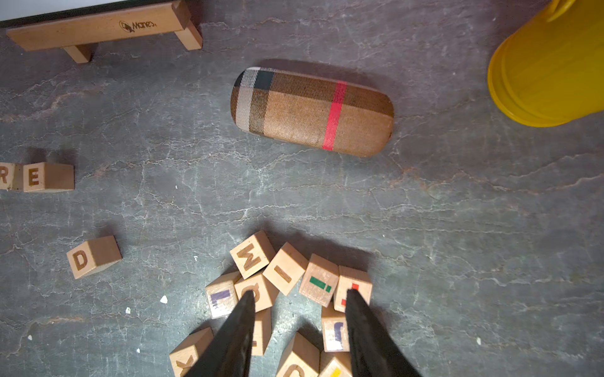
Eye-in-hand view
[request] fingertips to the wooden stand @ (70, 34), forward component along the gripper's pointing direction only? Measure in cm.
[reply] About 19.7 cm.
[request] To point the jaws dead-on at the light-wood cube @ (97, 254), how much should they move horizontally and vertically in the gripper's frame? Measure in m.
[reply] 0.224 m left, then 0.081 m down.
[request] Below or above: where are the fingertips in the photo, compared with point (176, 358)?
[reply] Above.
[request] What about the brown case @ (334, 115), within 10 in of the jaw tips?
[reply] Yep.
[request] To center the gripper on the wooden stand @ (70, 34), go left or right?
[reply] Left.
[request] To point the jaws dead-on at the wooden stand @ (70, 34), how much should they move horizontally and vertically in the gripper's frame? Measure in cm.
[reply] 24.0 cm left, then 12.1 cm up.
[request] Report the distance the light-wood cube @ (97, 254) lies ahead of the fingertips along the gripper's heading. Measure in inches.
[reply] About 4.5 in.
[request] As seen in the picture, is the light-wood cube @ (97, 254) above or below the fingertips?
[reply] Above.
